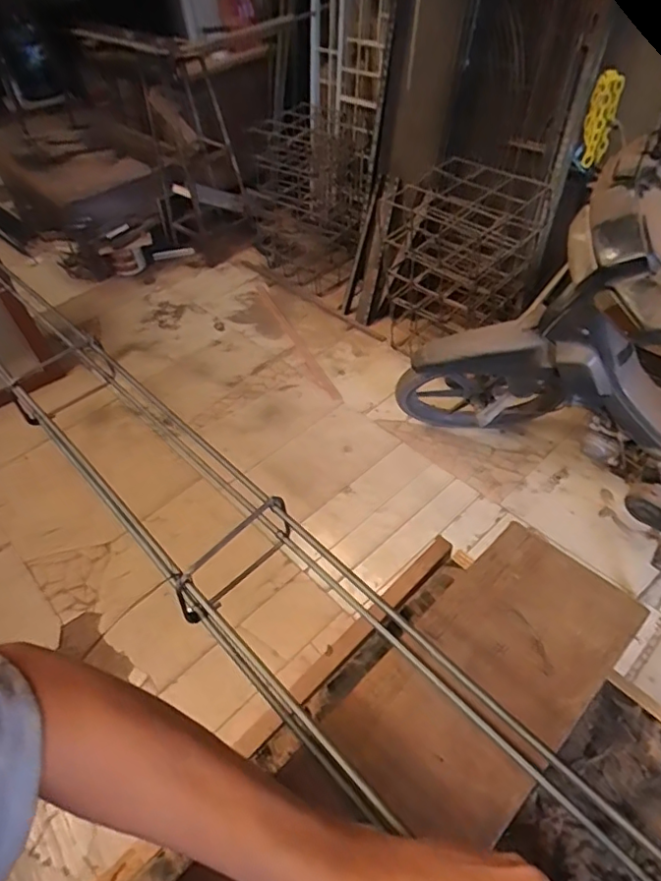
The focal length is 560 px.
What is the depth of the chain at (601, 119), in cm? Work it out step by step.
Endpoints: (614, 69), (587, 170)
Real size ≈ 29.0 cm
Size in the image = √((614 - 587)² + (170 - 69)²) = 105 px
Depth = focal length × real size / size in the image = 560 × 29.0 / 105 = 154.7 cm
